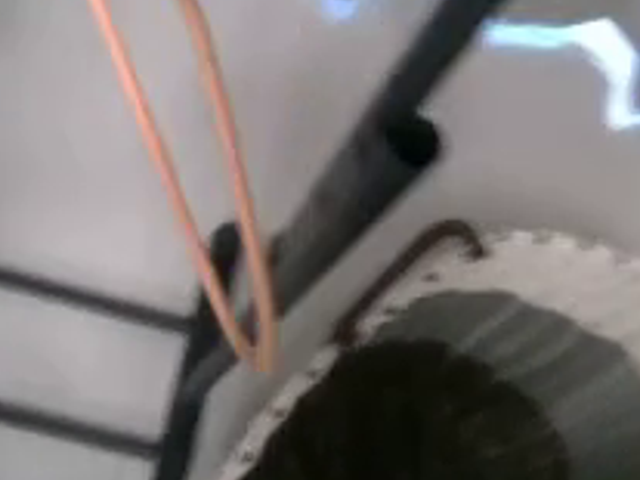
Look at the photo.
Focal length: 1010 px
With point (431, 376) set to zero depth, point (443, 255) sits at -13.9 in.
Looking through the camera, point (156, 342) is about 43.1 in away.
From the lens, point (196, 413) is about 42.2 in away.
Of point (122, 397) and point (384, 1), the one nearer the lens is point (122, 397).
